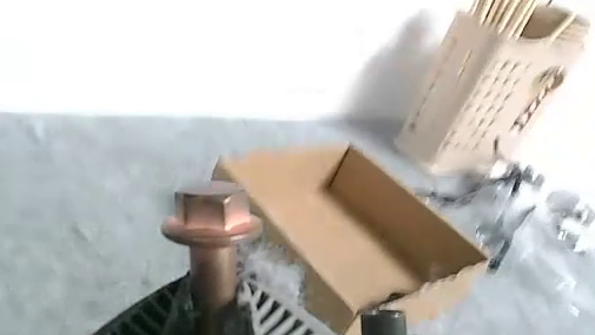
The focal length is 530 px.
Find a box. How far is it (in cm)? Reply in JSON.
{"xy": [368, 242], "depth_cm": 44.8}
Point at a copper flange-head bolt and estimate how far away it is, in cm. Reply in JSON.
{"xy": [213, 218], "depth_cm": 11.3}
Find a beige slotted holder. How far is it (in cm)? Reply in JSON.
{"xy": [488, 83], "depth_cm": 56.3}
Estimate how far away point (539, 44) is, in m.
0.555
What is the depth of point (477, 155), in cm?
63.1
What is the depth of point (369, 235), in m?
0.456
